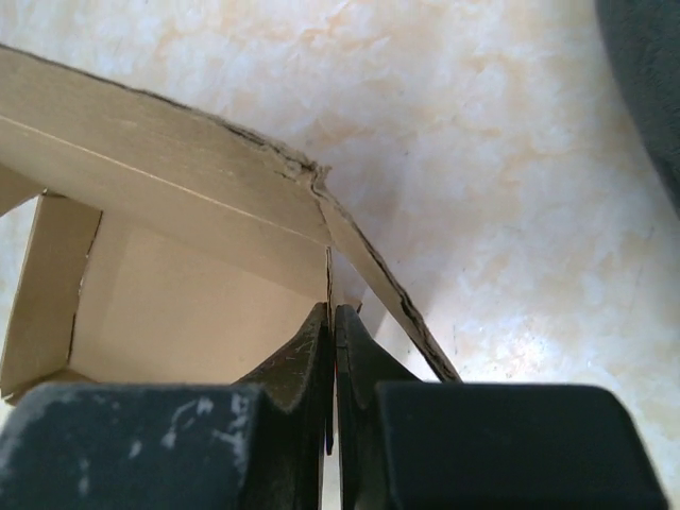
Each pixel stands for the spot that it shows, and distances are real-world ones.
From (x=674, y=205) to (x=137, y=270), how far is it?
41.1cm

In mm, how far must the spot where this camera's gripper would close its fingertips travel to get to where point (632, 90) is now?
218

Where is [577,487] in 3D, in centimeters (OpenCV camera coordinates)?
(1.7, 1.6, 2.9)

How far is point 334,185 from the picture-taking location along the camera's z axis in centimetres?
36.4

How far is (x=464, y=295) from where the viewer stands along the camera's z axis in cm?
33.8

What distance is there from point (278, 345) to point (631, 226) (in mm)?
293

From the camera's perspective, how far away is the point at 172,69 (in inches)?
15.93

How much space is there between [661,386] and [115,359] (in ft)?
1.528

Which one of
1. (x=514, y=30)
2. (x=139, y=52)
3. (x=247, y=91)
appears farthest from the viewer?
(x=139, y=52)

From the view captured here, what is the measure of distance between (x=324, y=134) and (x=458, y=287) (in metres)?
0.174

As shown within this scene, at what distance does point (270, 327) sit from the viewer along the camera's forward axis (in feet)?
1.186

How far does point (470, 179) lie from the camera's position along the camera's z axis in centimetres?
33.6

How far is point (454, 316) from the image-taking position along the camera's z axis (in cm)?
34.0

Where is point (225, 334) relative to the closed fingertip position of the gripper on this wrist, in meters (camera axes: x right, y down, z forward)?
(-0.098, 0.048, 0.222)

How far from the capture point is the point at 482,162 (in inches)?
13.11

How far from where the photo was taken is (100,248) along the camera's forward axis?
15.31 inches

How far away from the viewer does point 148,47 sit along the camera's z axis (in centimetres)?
41.2

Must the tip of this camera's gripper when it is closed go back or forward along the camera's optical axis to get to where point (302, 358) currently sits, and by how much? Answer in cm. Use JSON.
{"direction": "back", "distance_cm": 5.7}

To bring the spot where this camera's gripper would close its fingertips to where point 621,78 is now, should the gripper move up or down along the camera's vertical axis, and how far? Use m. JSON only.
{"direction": "up", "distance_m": 0.127}

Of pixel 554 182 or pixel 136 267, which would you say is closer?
pixel 554 182

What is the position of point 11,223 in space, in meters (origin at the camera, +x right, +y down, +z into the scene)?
(-0.367, -0.039, 0.459)

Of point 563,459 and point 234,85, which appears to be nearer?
point 563,459

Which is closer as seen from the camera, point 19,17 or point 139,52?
point 139,52

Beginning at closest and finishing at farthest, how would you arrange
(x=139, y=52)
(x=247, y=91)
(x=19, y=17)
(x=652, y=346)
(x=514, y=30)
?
(x=652, y=346)
(x=514, y=30)
(x=247, y=91)
(x=139, y=52)
(x=19, y=17)

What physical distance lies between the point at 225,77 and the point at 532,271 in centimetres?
32.3

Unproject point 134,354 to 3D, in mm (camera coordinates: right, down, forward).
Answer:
(-197, 92, 396)

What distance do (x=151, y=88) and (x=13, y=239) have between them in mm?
235
